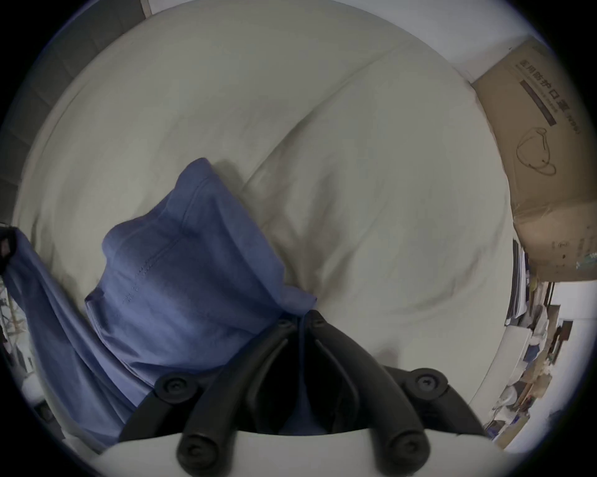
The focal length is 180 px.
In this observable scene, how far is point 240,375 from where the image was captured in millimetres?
50

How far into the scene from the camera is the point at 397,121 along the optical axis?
4.17 inches

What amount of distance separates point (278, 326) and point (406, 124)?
0.173 metres

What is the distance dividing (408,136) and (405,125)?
1.1cm

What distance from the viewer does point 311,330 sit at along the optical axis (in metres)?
0.082

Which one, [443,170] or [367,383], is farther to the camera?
[443,170]

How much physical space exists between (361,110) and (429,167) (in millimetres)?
70

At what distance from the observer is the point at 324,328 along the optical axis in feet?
0.274

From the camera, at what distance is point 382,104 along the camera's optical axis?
4.11 inches

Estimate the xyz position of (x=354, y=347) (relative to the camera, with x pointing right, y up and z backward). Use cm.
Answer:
(2.4, -4.8, -6.6)

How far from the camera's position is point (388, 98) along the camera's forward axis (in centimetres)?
10.7

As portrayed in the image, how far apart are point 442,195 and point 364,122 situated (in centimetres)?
8.4

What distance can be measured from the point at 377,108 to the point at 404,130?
27mm

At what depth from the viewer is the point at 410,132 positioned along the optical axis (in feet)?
0.352

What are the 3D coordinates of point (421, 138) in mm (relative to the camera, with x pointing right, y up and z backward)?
(103, 84, -109)

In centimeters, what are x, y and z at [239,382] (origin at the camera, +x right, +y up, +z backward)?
(-2.0, -5.0, -4.6)

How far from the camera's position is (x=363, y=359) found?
57mm

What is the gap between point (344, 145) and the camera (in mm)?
106

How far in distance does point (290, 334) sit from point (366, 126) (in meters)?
0.140
